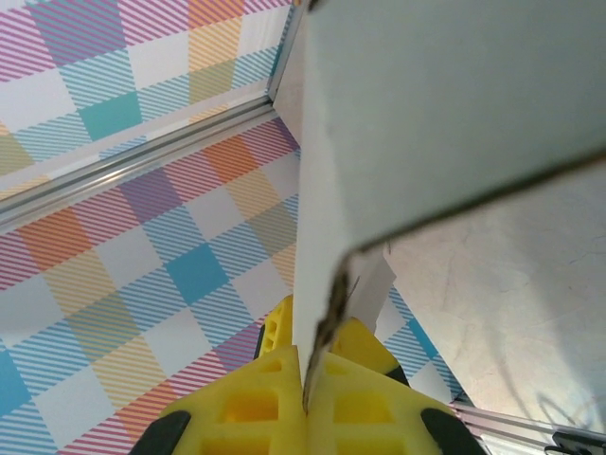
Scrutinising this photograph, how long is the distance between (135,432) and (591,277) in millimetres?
658

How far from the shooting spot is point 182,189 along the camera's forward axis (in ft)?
2.38

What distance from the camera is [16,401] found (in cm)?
56.0

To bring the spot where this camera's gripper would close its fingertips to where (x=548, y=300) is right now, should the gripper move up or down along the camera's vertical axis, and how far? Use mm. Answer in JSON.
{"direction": "down", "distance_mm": 49}

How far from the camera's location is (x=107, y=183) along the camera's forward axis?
2.253ft

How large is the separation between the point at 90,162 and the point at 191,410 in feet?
2.32

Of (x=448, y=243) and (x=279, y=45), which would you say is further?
(x=279, y=45)

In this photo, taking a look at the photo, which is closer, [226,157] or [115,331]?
[115,331]

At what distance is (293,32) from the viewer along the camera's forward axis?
0.60 metres

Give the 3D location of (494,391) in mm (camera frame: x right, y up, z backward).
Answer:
(323, -267, -607)

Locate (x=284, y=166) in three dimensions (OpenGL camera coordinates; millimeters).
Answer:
(-30, 134, -799)

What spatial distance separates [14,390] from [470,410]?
77.5 cm

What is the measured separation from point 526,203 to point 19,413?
29.63 inches

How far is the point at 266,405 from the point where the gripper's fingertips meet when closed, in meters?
0.02

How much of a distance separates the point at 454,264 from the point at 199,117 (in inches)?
21.14

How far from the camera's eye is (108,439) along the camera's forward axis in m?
0.57

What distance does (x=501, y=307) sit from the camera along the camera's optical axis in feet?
1.66

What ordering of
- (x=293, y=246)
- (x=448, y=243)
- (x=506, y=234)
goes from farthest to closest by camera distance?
(x=293, y=246), (x=448, y=243), (x=506, y=234)

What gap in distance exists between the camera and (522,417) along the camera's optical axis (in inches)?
22.88

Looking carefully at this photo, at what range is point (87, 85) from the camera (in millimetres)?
501

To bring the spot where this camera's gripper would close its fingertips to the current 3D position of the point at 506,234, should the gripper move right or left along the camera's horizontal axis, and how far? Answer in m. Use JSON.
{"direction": "right", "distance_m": 0.248}

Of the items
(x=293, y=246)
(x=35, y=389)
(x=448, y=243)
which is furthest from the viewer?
(x=293, y=246)

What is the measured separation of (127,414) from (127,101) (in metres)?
0.49

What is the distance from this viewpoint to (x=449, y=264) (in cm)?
55.3

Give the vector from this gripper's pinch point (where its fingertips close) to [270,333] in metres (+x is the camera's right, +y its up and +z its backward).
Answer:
(-0.023, -0.045, -0.193)

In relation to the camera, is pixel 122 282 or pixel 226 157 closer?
pixel 122 282

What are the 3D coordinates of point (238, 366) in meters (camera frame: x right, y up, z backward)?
(-0.107, -0.242, -0.654)
